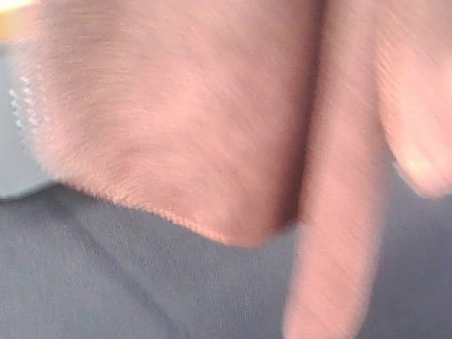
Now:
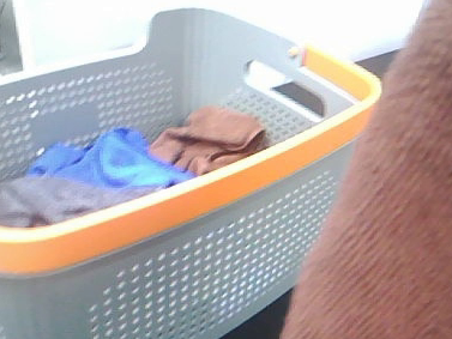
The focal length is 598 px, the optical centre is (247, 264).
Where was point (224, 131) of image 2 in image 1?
out of view
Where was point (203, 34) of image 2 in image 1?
out of view
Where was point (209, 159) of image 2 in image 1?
out of view
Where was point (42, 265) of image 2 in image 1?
out of view
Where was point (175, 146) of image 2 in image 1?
out of view
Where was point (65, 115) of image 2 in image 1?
out of view
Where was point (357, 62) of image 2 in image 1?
out of view
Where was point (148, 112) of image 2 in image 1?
out of view
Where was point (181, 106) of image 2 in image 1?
out of view
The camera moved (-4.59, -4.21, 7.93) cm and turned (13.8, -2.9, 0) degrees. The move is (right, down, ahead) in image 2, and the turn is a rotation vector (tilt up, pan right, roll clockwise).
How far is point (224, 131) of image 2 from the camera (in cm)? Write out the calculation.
Match in image 1: out of view, so can't triangulate
Depth ≈ 61.6 cm
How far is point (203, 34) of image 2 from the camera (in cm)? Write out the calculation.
Match in image 1: out of view, so can't triangulate
Depth ≈ 61.4 cm
